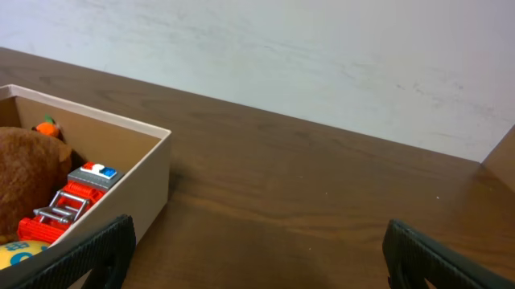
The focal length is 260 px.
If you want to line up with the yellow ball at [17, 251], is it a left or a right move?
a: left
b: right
a
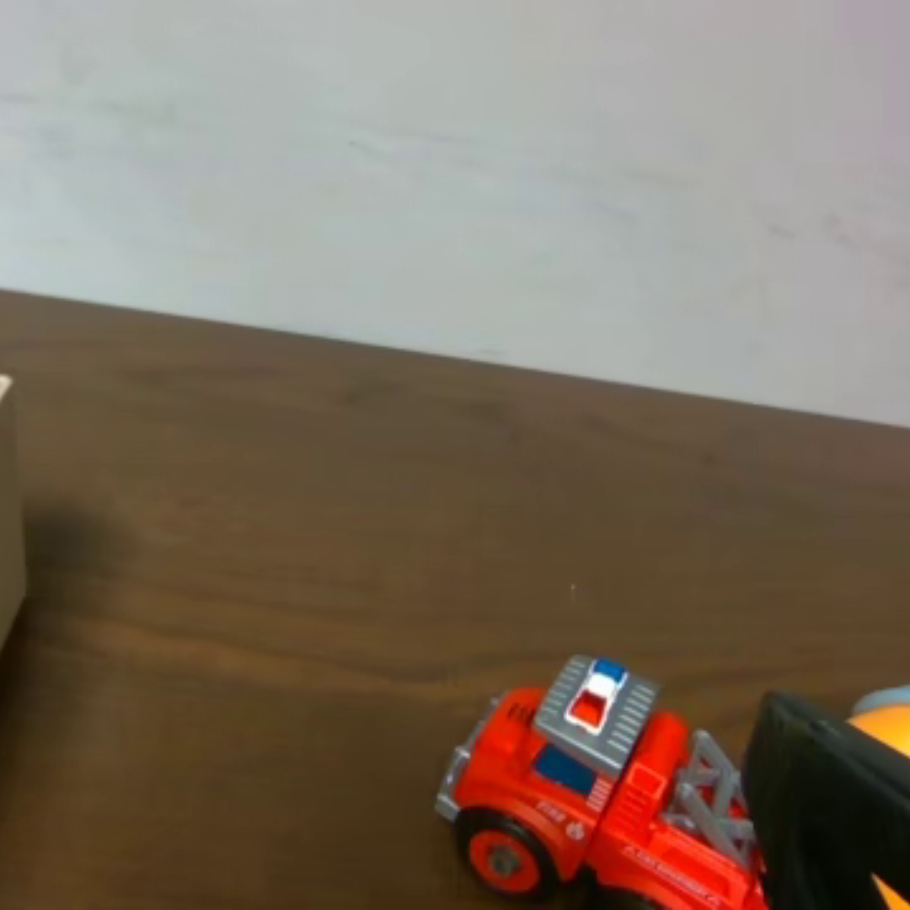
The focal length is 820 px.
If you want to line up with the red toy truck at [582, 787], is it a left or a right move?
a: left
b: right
b
